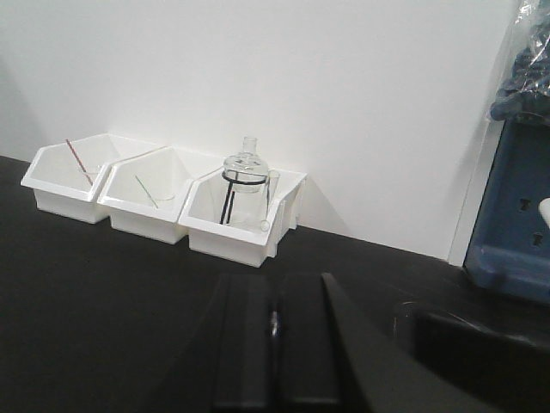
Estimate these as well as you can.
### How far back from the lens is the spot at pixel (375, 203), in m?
0.823 metres.

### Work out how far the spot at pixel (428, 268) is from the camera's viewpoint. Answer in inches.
30.0 inches.

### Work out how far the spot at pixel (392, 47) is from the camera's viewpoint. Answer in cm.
73.4 centimetres.

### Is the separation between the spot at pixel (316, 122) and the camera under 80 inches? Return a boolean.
True

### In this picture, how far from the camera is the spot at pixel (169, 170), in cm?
90.0 centimetres.

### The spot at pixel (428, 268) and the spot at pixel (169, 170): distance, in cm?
54.9 centimetres.

